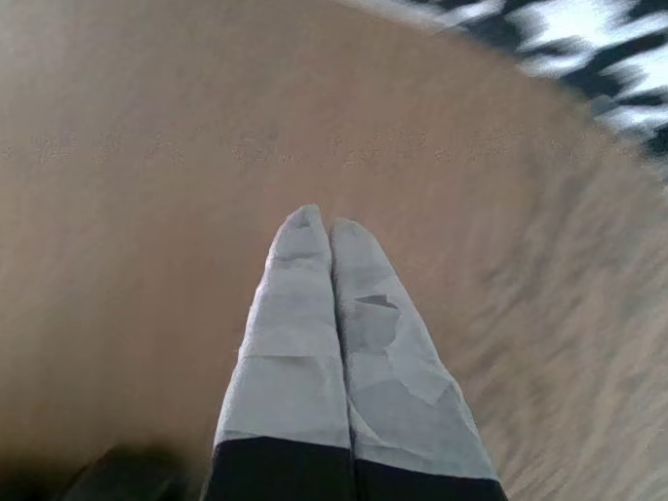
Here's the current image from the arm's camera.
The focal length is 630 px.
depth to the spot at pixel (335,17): 11.1 inches.
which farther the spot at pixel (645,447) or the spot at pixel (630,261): The spot at pixel (645,447).
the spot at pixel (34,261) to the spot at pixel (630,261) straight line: 13.8 inches.
